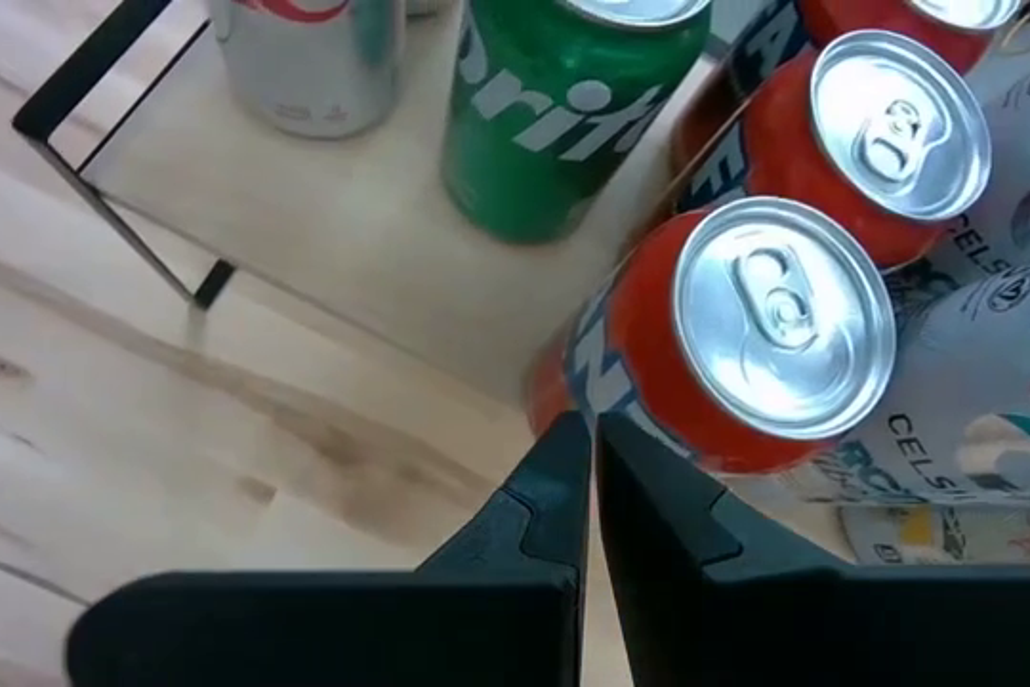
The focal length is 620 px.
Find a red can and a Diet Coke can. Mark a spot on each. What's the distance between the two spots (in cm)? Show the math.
Red can: at (857, 136), depth ≈ 15.1 cm
Diet Coke can: at (309, 48), depth ≈ 18.9 cm
Offset in the image plane ≈ 15.4 cm
Depth offset = 18.9 - 15.1 = 3.8 cm
Total distance = √(offset in the image plane² + depth offset²) = √(15.4² + 3.8²) = 15.9 cm
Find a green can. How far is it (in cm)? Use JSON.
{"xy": [573, 65], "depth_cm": 15.0}
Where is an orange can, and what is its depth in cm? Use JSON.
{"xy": [729, 342], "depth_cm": 12.8}
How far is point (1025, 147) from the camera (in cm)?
15.6
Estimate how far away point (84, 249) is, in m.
0.346
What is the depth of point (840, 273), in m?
0.138
